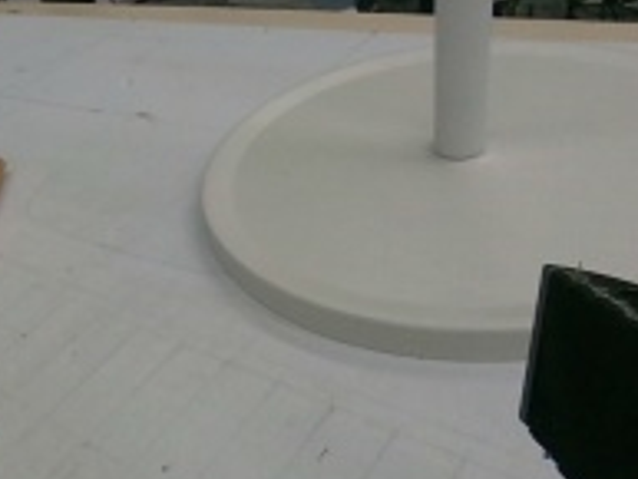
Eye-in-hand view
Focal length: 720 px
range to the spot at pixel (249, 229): 27.1 centimeters.
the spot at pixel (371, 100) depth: 34.6 centimeters.
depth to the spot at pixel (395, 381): 22.0 centimeters.
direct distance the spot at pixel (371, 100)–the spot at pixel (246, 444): 19.2 centimeters.
